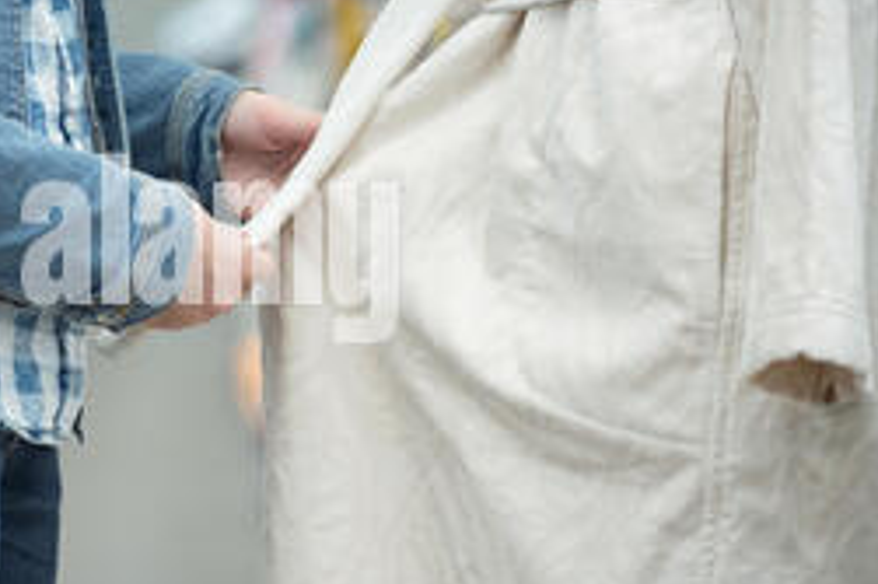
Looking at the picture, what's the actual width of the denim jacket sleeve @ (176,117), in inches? Around 5.4 inches across.
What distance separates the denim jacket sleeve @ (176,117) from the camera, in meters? Depth: 1.859 meters.
